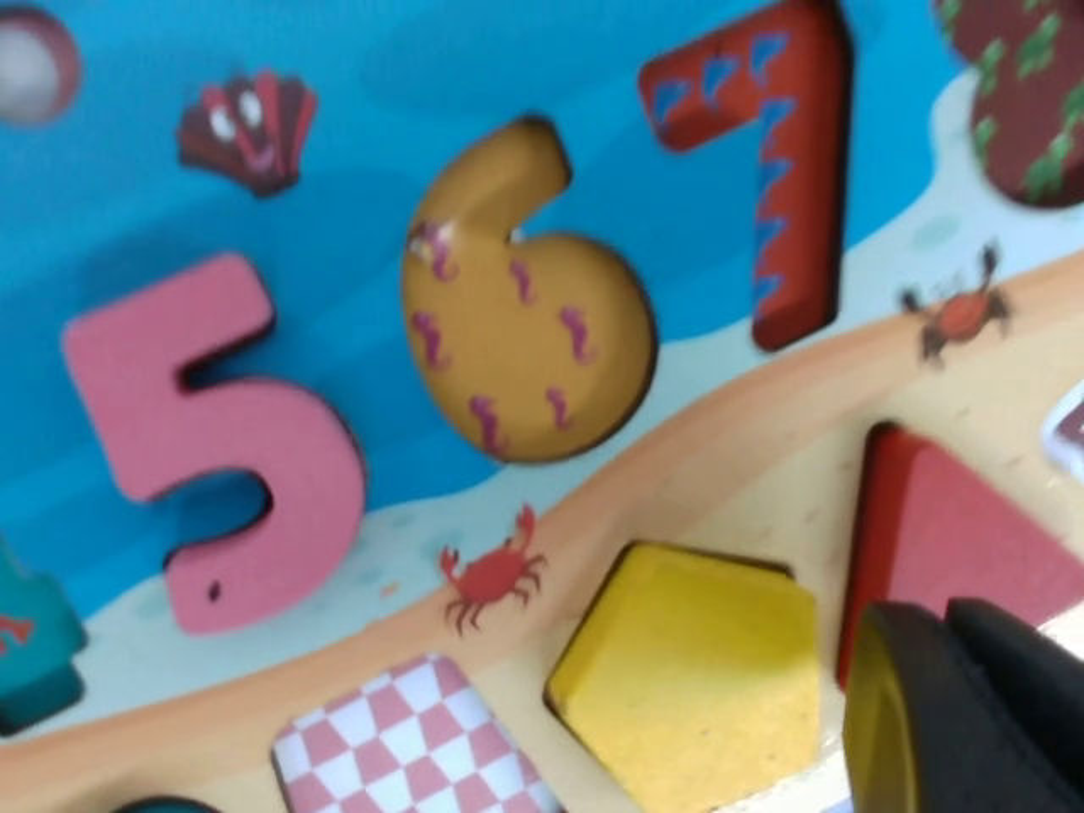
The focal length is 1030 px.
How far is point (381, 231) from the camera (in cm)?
12.8
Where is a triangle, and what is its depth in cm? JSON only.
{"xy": [949, 534], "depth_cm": 14.1}
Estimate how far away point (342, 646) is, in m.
0.134
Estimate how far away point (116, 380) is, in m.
0.118
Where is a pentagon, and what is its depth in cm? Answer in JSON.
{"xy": [686, 686], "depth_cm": 13.7}
